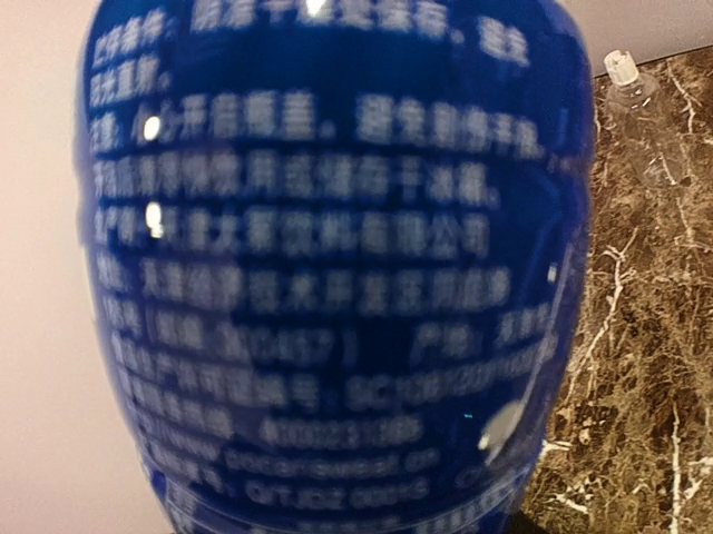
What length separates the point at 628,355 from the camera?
1.034 ft

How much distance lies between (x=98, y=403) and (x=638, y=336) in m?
0.66

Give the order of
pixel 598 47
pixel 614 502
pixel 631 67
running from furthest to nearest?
pixel 598 47 → pixel 631 67 → pixel 614 502

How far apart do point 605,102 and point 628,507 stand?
59.2 centimetres

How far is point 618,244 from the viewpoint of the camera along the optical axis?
0.39 meters

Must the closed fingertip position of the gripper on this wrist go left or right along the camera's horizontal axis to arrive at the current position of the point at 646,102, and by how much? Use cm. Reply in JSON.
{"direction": "right", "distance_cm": 32.0}

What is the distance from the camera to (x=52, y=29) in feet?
1.13

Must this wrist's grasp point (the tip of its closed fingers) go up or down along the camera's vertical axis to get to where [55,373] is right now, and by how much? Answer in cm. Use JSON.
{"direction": "down", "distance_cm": 8.4}

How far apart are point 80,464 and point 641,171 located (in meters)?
0.86

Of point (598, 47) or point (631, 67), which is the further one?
point (598, 47)

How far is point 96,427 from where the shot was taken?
0.41 meters

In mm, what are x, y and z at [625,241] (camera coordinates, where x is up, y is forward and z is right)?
(31, 380, 338)

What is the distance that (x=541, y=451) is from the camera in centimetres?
33.5

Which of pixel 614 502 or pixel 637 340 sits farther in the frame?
pixel 637 340

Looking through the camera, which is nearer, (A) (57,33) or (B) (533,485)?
(B) (533,485)

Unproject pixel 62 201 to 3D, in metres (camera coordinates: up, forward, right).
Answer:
(0.087, 0.404, -0.376)

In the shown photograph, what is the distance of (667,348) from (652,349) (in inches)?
0.70

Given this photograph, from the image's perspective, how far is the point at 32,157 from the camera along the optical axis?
1.237 ft

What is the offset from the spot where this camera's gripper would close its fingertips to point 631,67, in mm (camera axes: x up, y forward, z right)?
(259, 185, 287)

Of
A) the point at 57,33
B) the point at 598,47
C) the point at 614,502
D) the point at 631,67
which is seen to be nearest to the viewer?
the point at 614,502

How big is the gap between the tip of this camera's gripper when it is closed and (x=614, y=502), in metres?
0.33

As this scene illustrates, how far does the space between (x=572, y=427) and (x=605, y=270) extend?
7.42 inches

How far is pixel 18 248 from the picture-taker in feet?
1.20

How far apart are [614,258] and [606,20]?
0.48 meters

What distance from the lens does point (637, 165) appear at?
1.319ft

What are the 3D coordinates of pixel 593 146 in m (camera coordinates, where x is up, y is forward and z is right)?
(0.188, 0.486, 0.379)

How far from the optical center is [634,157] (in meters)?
0.41
